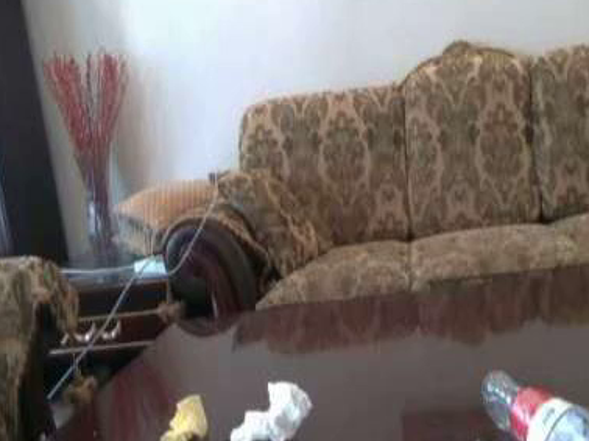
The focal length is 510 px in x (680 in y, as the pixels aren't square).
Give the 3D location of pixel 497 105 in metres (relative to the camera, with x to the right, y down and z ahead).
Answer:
(0.839, -0.353, 2.075)

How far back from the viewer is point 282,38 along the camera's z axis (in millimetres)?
2532

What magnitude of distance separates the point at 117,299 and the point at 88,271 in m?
0.33

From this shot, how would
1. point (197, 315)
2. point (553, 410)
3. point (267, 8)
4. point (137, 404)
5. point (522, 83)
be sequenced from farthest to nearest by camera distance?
point (267, 8) → point (522, 83) → point (197, 315) → point (137, 404) → point (553, 410)

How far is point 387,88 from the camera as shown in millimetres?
2224

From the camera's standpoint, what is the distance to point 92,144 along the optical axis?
8.643 ft

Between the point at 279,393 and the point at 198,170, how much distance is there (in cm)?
206.8

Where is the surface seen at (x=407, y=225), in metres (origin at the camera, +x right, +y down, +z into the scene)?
(0.478, 0.016, 2.110)

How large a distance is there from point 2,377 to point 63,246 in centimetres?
170.0

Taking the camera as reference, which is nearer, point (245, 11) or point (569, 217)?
point (569, 217)

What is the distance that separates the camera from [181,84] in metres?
2.65

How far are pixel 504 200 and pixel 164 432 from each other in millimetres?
1676

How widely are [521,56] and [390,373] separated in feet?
5.61

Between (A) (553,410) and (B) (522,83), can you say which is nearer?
(A) (553,410)

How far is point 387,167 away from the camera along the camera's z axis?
2150mm

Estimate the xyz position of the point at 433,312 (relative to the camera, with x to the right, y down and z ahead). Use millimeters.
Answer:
(292, 143, 1030)

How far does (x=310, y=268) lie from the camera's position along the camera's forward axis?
1791mm

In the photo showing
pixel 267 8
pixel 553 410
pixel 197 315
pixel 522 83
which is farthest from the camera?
pixel 267 8

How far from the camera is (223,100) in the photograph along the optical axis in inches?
102.90

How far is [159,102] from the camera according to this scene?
2683 mm

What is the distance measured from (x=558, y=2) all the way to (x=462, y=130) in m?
0.69

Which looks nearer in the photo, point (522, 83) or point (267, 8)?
point (522, 83)

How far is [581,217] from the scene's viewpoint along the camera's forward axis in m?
1.86
